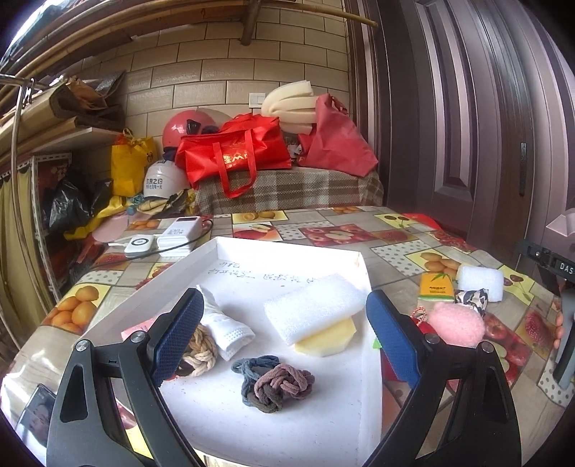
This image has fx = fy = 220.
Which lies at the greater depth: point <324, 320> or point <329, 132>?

point <329, 132>

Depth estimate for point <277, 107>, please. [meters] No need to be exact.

0.78 meters

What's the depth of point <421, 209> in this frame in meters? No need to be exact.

0.89 meters

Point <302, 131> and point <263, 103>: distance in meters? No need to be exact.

0.21 meters

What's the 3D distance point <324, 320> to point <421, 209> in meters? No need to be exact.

0.95 meters

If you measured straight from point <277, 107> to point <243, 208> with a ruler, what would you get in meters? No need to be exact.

0.43 meters

